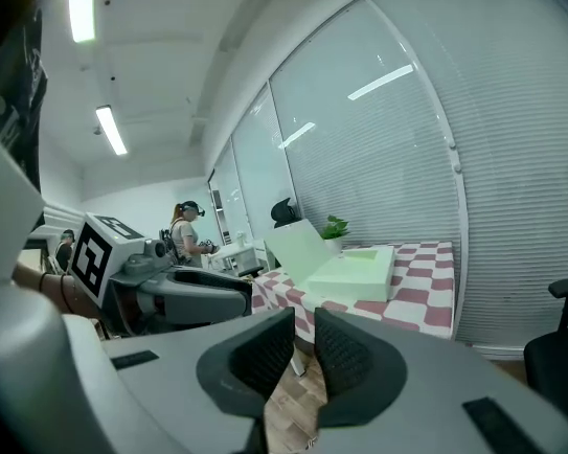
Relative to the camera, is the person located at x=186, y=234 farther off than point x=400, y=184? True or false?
True.

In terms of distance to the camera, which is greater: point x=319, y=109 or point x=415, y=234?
Point x=319, y=109.

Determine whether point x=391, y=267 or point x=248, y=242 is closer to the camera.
Point x=391, y=267.

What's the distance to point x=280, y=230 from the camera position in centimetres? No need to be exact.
Roughly 67 cm.

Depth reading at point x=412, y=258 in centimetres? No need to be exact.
Roughly 50 cm.

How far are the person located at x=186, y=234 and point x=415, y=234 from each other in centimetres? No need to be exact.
Roughly 219 cm.

